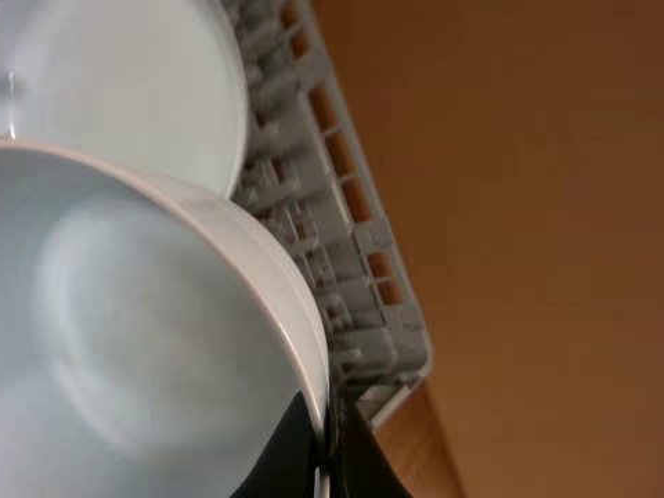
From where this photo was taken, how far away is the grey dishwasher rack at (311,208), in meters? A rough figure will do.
around 0.50 m

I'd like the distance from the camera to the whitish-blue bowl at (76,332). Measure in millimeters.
around 149 mm

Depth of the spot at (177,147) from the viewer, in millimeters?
around 244 mm

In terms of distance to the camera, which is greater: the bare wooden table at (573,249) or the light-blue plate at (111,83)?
the bare wooden table

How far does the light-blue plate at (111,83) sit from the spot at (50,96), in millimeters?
around 43 mm

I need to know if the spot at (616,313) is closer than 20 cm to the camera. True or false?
false

